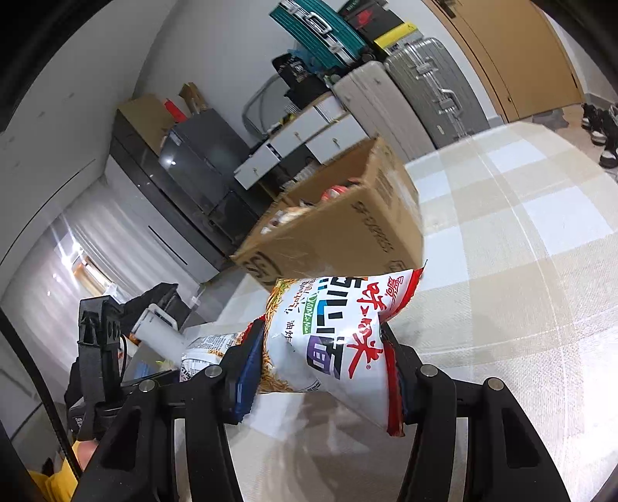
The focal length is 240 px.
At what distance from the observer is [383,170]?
195 millimetres

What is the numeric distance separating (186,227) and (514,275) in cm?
294.1

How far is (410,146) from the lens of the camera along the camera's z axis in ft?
3.73

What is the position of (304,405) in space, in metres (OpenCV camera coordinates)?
(-0.013, 0.122, 0.185)

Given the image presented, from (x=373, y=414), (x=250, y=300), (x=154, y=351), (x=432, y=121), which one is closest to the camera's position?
(x=373, y=414)

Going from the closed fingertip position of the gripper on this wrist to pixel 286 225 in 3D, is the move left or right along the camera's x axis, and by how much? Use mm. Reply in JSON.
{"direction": "left", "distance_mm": 32}

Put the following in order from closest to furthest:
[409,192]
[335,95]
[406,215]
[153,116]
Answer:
[406,215]
[409,192]
[335,95]
[153,116]

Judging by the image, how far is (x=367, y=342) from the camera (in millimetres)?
83

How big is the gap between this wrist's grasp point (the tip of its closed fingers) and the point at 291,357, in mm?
39

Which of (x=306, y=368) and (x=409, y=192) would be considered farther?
(x=409, y=192)

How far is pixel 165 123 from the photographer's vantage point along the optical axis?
1.77 m

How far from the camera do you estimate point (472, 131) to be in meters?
0.90

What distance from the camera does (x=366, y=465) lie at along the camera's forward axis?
0.370 ft

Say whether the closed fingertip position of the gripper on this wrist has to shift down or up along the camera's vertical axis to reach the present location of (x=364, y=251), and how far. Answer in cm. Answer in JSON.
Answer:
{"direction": "up", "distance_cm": 5.1}

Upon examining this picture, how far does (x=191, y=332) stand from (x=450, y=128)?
5.348 ft

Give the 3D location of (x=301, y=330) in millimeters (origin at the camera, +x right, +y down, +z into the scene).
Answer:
(-7, 25, 92)

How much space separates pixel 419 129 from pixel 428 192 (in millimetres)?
1053

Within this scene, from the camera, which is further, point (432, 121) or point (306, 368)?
point (432, 121)

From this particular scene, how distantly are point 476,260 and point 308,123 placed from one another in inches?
54.67

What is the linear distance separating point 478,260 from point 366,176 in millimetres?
119

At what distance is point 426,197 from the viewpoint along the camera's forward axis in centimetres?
29.3

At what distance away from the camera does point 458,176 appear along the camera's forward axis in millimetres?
274

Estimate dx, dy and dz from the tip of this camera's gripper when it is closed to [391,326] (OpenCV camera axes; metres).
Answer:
(0.060, 0.013, 0.062)

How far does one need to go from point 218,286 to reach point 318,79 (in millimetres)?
2581

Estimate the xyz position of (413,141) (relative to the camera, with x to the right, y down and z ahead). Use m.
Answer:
(0.519, -0.699, 1.102)

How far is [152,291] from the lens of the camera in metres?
1.59

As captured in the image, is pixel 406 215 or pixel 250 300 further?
pixel 250 300
